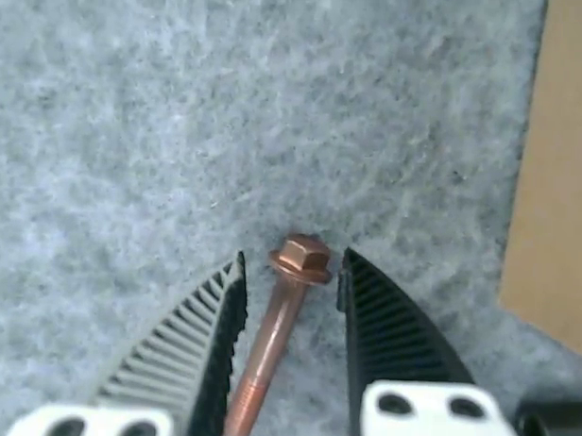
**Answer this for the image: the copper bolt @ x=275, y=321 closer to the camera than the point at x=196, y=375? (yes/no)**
No

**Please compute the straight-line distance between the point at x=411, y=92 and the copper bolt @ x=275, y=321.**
7.7 cm

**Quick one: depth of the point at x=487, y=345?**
13.9 cm

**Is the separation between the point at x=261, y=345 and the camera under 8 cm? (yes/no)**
No

